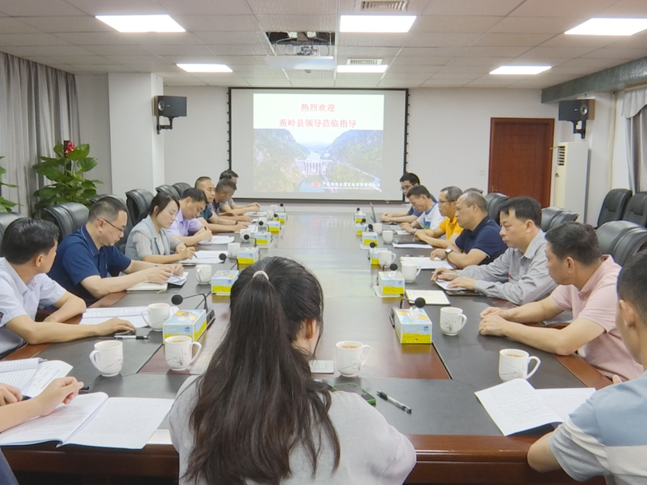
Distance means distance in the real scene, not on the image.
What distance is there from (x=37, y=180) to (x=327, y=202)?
159 inches

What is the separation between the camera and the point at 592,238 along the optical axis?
2.18m

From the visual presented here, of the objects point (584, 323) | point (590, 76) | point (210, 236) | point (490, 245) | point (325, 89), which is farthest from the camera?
point (325, 89)

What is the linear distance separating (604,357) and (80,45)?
211 inches

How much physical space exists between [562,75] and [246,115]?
434 centimetres

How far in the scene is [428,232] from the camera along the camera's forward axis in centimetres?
520

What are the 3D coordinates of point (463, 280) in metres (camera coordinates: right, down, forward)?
(0.67, 0.18, 2.88)

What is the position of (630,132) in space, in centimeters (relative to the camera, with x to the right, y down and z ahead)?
(367, -132, 716)

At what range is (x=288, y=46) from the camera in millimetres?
5487

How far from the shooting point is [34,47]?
18.8 ft

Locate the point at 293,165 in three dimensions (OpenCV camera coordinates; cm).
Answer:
(-46, -117, 902)

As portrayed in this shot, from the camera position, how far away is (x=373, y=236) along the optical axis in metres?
4.50

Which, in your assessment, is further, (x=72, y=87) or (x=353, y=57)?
(x=72, y=87)

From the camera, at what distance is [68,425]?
1.40 metres

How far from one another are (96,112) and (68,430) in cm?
741

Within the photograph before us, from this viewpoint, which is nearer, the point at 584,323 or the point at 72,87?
the point at 584,323

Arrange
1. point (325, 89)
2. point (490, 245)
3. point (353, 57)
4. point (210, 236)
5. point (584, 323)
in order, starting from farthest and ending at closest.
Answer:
point (325, 89), point (353, 57), point (210, 236), point (490, 245), point (584, 323)

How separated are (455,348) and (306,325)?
1.01 metres

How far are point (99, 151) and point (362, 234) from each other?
496 cm

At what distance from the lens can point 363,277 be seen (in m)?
3.23

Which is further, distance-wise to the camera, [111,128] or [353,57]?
[111,128]

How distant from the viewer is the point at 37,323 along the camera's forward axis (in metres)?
2.02

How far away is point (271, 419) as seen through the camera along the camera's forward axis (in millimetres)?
992
